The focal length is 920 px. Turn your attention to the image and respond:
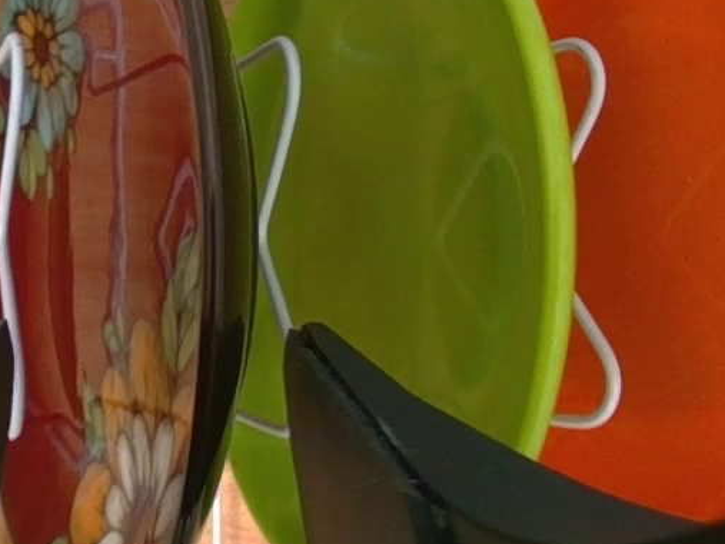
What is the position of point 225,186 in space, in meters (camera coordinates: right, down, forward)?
(-0.019, -0.011, 0.123)

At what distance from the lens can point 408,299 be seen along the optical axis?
0.175m

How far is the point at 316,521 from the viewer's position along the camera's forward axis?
0.117 metres

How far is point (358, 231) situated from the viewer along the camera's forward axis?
0.619 feet

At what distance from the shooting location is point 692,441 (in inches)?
8.16

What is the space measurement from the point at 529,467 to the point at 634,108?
0.142 meters

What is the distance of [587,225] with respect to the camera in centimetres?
22.6

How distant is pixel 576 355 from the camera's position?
8.81 inches

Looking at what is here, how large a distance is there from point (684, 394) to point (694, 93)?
0.061 m

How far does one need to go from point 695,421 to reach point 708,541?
17.2cm

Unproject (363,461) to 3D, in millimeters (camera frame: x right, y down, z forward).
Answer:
(0, 18, 93)

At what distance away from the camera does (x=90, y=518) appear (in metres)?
0.158

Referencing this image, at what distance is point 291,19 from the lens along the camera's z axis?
7.88 inches

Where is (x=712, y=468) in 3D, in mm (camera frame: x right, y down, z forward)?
(67, 38, 204)

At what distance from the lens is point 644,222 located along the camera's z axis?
0.215 metres
